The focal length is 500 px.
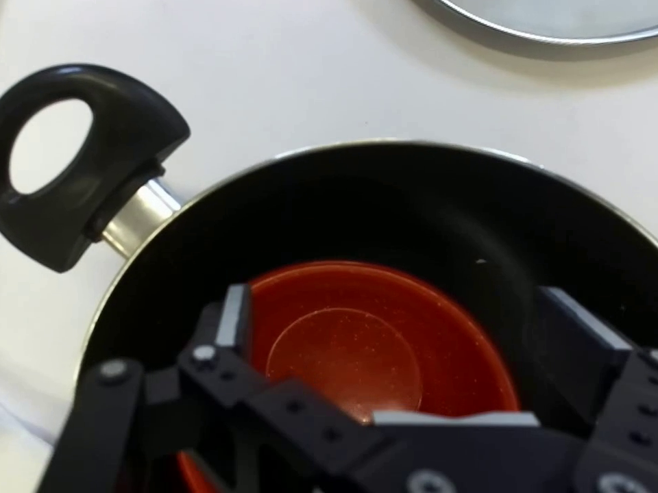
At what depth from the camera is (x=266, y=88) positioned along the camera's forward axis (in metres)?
0.271

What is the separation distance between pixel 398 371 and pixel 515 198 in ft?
0.399

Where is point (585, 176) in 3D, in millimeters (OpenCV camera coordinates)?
(131, -36, 268)

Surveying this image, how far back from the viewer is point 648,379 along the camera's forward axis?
4.51 inches

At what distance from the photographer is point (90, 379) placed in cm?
10.1

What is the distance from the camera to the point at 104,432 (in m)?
0.087

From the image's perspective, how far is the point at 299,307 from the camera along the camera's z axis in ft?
0.857

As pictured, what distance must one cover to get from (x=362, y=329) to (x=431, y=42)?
153mm

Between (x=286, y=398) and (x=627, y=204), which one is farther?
(x=627, y=204)

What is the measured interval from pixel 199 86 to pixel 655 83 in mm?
232

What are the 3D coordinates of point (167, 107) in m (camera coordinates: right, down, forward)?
(-0.057, -0.049, 0.174)

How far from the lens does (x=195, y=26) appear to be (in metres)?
0.269

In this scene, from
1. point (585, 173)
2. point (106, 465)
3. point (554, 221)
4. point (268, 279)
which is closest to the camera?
point (106, 465)

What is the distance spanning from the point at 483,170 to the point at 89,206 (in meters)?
0.140

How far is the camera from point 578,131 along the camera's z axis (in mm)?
265

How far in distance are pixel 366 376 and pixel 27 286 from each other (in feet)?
0.687

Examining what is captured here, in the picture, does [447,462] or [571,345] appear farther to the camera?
[571,345]

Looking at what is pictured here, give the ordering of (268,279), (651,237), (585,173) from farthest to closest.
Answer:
(585,173), (268,279), (651,237)

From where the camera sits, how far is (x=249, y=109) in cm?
27.4

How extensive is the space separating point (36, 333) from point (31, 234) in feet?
0.493

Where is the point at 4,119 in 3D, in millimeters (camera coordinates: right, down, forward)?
(-113, -44, 168)

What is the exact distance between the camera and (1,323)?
298mm

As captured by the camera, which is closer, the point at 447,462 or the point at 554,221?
the point at 447,462
